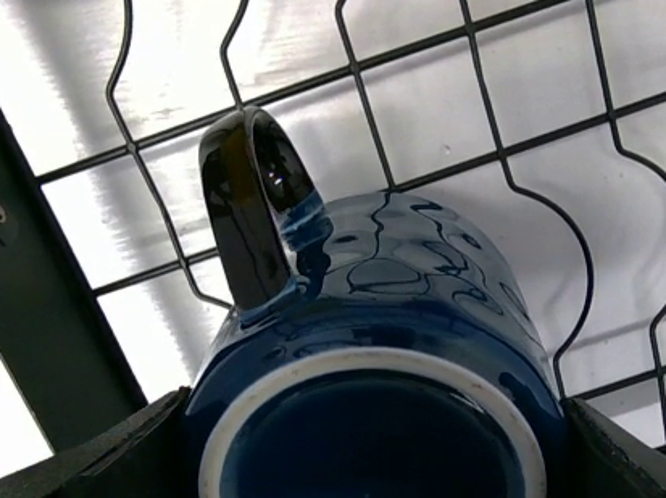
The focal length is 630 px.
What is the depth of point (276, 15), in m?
0.196
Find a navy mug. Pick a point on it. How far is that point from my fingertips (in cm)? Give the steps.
Where the fingertips would meet: pixel (382, 409), depth ≈ 14.9 cm
Navy mug: pixel (374, 427), depth ≈ 11.4 cm
Forward = object depth − fingertip depth = 11.4 − 14.9 = -3.5 cm
Right of the fingertips ≈ 0.0 cm
Down from the fingertips ≈ -0.1 cm
Distance = √(forward² + right² + down²) = √((-3.5)² + 0.0² + (-0.1)²) = 3.5 cm
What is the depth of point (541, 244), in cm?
22.6
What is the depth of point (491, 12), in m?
0.199
